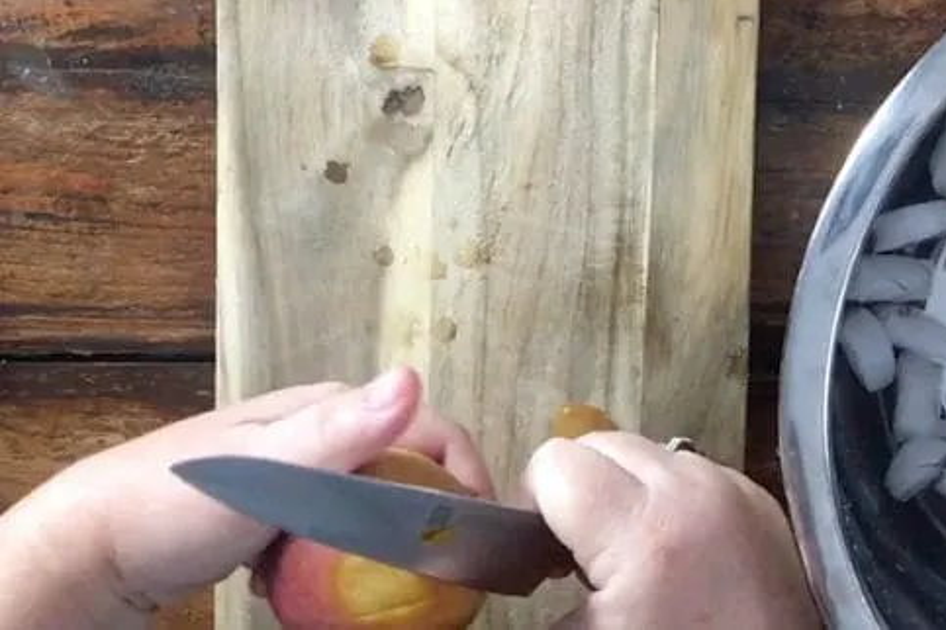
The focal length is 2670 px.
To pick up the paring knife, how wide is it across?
~2.5 centimeters
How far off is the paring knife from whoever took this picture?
~83.7 centimeters
